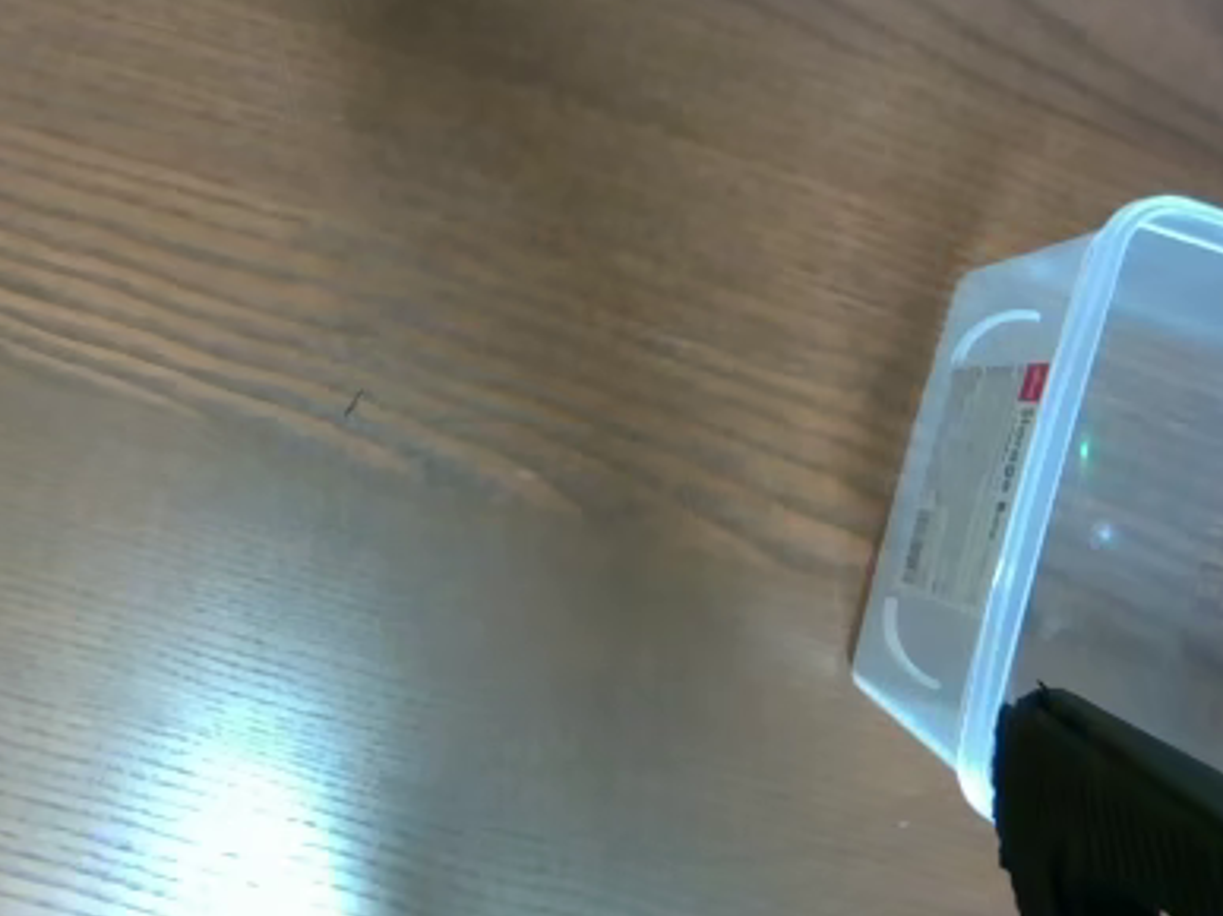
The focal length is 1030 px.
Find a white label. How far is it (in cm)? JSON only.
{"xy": [997, 390], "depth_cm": 32.5}
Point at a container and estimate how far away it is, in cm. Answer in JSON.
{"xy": [1186, 544], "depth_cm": 39.5}
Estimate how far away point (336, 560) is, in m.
0.360
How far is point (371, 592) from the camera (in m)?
0.361
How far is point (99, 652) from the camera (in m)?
0.351
